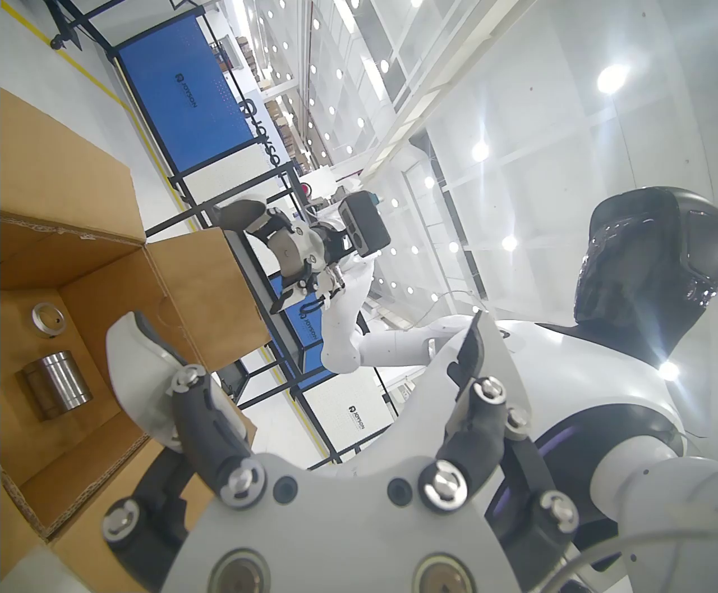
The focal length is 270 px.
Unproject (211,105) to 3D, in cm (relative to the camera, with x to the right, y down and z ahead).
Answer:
(-137.4, -204.1, 268.4)

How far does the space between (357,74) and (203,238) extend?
19.530ft

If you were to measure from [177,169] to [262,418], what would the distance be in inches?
105.40

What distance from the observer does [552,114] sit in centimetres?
293.5

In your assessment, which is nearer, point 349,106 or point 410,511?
point 410,511

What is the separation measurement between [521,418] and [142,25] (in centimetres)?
410.8

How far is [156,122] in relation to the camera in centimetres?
263.4

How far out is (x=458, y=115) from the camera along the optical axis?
3.992 m

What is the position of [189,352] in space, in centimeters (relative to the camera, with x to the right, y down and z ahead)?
(-24.5, 8.1, 42.1)

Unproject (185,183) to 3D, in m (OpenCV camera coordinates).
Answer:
(-1.694, -1.262, 2.813)

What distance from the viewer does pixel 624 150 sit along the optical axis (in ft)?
8.219

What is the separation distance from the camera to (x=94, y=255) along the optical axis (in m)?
0.347

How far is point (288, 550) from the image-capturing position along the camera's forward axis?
0.153 ft

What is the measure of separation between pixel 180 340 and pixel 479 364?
44.9 cm

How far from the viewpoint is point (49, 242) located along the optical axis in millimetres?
269

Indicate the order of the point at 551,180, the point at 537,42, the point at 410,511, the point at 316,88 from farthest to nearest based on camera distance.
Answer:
the point at 316,88, the point at 551,180, the point at 537,42, the point at 410,511

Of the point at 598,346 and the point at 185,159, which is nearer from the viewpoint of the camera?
the point at 598,346

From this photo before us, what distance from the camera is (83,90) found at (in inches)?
69.63

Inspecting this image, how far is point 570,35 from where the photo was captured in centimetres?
232.3

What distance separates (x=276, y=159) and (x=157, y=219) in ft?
5.213

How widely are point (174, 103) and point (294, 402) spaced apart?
3533 millimetres

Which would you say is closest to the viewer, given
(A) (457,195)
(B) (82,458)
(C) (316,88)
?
(B) (82,458)

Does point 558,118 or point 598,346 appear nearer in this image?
point 598,346
